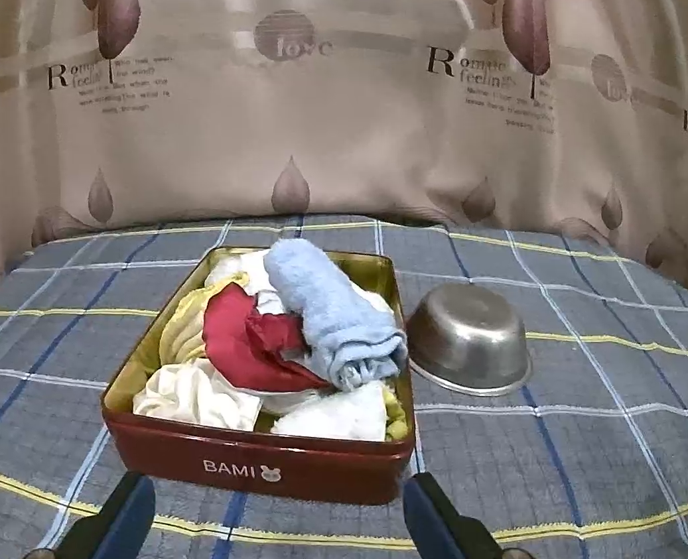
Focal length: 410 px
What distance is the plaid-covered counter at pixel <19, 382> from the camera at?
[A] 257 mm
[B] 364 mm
[A]
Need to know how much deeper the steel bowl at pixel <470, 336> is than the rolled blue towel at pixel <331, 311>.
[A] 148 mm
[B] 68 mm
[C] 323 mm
[B]
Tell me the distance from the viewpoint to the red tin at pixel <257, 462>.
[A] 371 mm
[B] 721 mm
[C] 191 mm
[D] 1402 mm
[C]
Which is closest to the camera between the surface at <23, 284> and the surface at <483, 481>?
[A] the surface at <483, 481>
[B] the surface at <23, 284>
[A]
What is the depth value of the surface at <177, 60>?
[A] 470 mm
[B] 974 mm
[A]
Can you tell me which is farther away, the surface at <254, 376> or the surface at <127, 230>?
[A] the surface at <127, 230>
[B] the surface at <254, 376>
[A]
